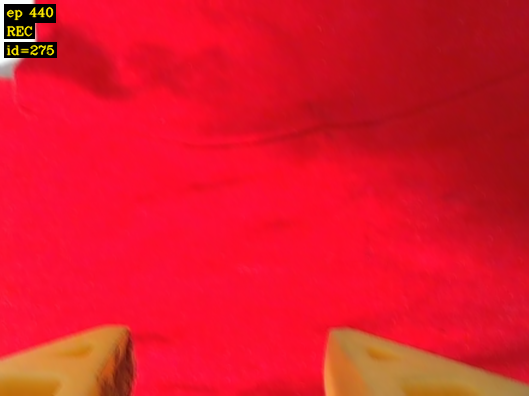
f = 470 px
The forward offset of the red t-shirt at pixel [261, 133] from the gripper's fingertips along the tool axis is 7.1cm.
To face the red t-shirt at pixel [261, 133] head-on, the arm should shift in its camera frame up.
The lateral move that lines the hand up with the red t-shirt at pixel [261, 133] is 1.0cm to the right.
